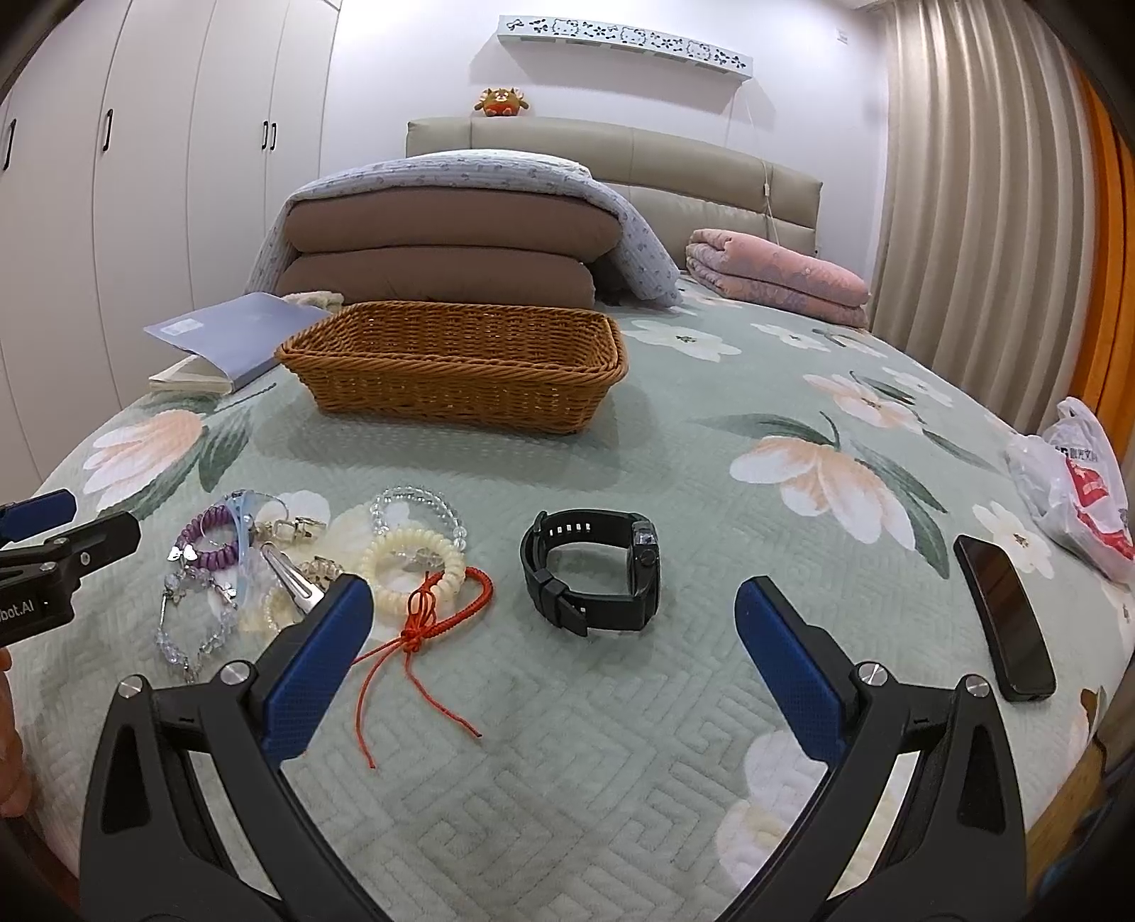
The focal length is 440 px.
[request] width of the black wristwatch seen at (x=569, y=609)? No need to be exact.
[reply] 6 centimetres
